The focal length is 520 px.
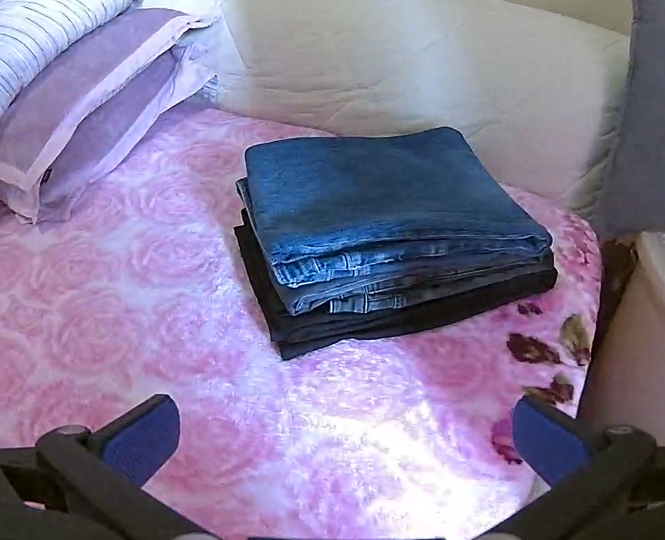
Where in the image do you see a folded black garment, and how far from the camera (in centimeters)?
[413, 311], 53.0 centimeters

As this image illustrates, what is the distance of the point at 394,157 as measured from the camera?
2.089 ft

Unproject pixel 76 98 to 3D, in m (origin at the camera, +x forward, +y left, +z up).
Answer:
(0.673, 0.384, 0.259)

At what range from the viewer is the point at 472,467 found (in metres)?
0.445

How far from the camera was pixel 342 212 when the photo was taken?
0.534 m

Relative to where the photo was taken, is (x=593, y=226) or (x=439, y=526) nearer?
(x=439, y=526)

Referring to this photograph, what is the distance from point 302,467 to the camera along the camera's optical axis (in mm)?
446

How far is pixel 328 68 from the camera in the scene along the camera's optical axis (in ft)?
2.481

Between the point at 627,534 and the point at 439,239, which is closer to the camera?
the point at 627,534

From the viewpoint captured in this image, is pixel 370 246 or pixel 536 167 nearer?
pixel 370 246

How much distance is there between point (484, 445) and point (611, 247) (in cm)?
43.5

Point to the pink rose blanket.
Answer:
(81, 331)

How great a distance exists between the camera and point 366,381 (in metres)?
0.511

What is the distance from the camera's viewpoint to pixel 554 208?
2.279 feet

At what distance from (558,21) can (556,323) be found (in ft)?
1.385

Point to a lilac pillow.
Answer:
(101, 116)

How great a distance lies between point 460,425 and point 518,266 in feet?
0.632

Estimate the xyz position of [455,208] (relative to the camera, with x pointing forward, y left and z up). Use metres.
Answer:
(0.557, -0.135, 0.068)

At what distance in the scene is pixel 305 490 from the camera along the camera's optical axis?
1.408ft

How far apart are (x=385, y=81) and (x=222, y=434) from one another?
0.545m

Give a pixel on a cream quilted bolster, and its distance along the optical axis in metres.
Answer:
[413,41], 0.696 metres
